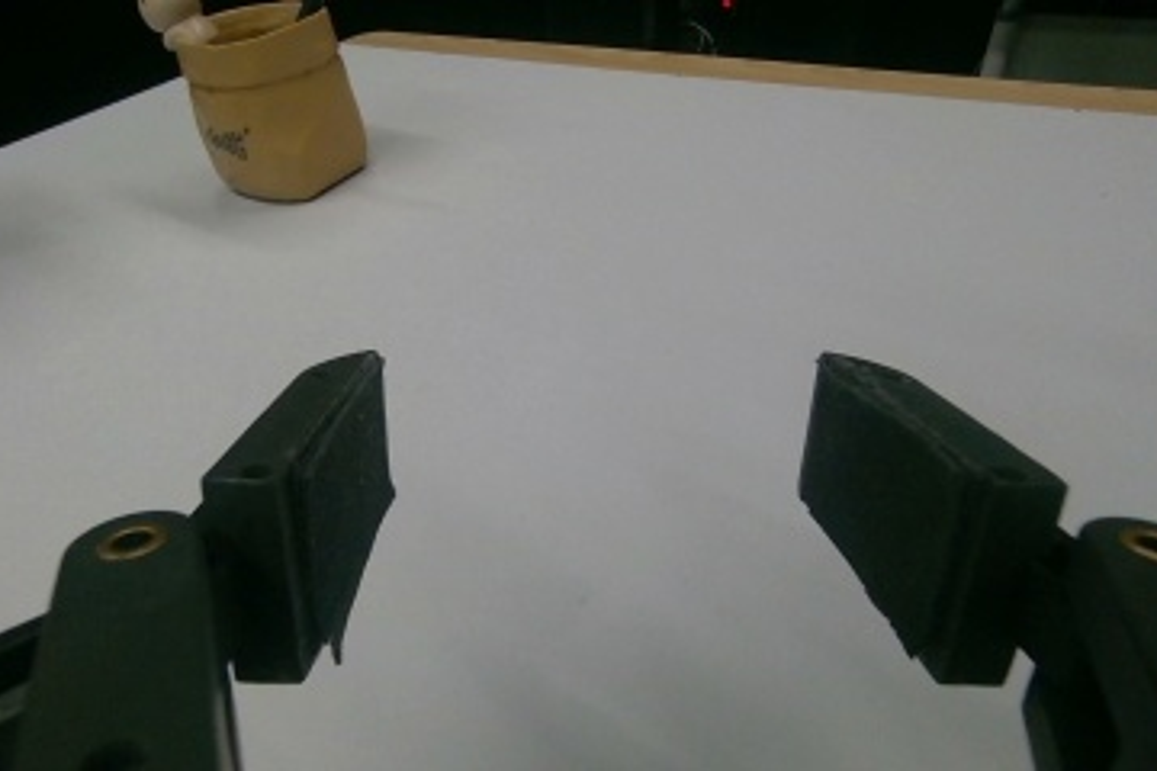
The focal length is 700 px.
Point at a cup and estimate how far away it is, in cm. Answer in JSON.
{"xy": [274, 107], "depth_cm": 32.0}
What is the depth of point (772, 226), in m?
0.27
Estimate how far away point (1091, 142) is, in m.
0.29
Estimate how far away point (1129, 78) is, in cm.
123.7
